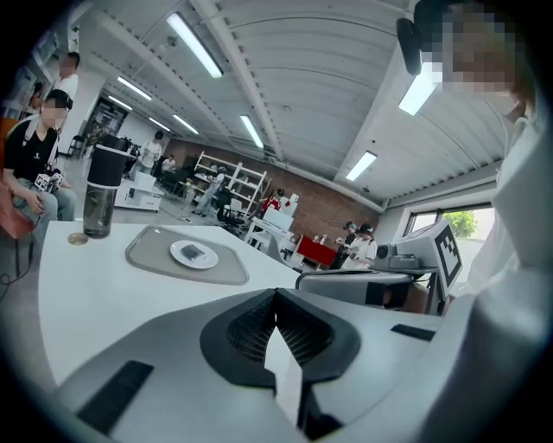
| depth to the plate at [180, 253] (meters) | 0.34 |
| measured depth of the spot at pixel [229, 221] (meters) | 2.84 |
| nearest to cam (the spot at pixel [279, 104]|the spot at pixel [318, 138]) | spot at pixel [279, 104] |
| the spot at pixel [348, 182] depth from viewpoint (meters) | 3.57 |
